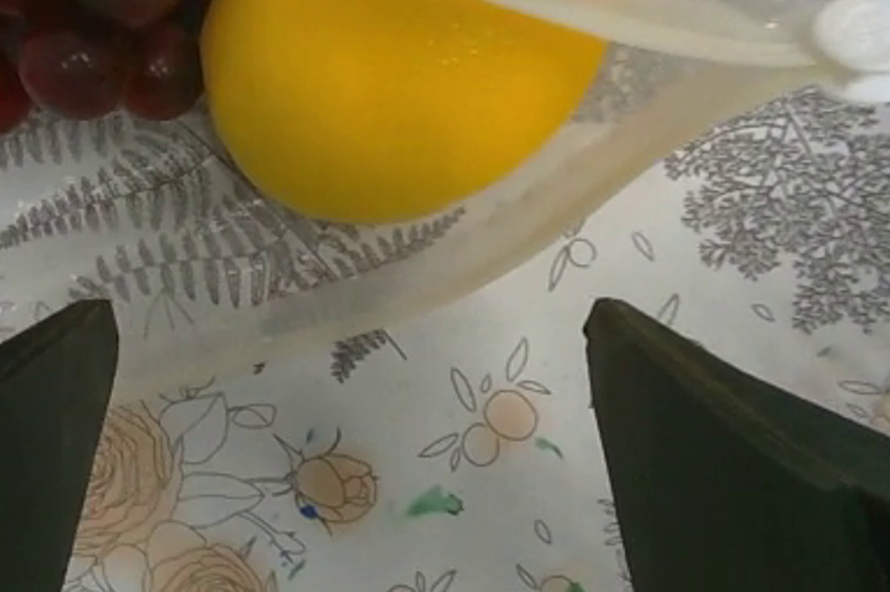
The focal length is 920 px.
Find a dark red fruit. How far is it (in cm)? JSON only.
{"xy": [166, 84], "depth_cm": 19.4}
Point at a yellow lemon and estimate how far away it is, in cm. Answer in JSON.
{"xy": [372, 96], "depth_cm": 15.9}
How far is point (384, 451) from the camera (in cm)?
21.2
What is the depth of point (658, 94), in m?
0.216
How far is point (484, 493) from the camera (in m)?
0.213
